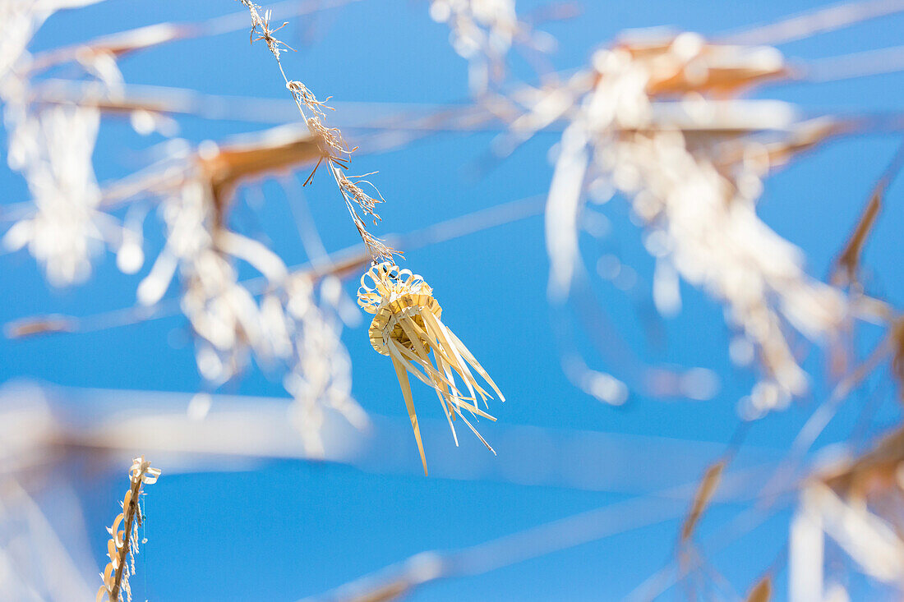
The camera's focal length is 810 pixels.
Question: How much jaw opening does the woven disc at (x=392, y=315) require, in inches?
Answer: 2.4 in

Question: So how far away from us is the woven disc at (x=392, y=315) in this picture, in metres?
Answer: 0.645 m

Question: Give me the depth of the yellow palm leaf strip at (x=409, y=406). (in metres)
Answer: 0.605 m

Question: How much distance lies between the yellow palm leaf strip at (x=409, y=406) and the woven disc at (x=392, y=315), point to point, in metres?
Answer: 0.080 m

